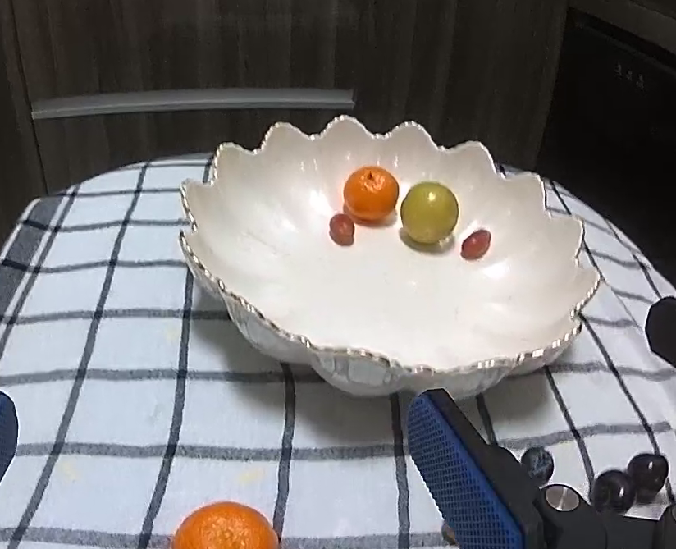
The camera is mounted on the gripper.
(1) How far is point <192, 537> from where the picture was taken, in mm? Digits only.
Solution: 180
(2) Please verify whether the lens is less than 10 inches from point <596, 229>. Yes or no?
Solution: No
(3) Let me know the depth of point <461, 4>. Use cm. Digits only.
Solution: 79.3
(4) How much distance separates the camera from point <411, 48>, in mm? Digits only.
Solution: 831
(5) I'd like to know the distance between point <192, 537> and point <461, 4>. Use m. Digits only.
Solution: 0.892
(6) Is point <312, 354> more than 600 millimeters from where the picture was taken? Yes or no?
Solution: No
